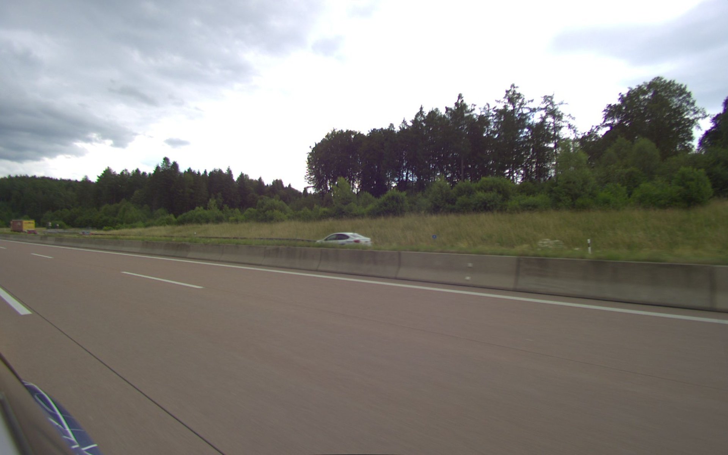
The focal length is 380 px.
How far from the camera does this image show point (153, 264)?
18354mm

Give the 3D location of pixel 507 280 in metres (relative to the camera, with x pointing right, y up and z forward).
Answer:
(3.65, -1.28, 9.26)

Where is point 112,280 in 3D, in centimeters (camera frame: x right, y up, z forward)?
(-770, -167, 1185)

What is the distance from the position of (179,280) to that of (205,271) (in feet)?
8.14

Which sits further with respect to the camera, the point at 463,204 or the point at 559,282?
the point at 463,204

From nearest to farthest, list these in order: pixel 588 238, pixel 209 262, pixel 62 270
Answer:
pixel 62 270 < pixel 209 262 < pixel 588 238

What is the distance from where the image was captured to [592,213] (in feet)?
106

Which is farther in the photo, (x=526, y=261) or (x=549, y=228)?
(x=549, y=228)

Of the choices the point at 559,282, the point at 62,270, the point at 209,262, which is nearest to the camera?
the point at 559,282

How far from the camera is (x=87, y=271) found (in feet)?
49.1

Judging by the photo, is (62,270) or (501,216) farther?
(501,216)

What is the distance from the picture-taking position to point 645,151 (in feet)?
159

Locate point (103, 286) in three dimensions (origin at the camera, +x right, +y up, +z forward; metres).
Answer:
(-7.15, -1.65, 10.61)

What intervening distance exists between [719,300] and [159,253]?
81.2ft

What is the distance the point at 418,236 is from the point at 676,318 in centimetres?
3148

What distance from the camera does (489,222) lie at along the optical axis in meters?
35.8

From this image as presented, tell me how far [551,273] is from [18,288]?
13921 mm

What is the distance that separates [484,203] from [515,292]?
3215cm

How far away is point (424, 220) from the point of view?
41839 millimetres

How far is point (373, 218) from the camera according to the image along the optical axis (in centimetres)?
4848

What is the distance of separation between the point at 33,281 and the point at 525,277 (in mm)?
14454

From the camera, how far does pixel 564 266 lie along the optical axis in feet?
27.9

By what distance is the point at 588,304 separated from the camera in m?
7.31
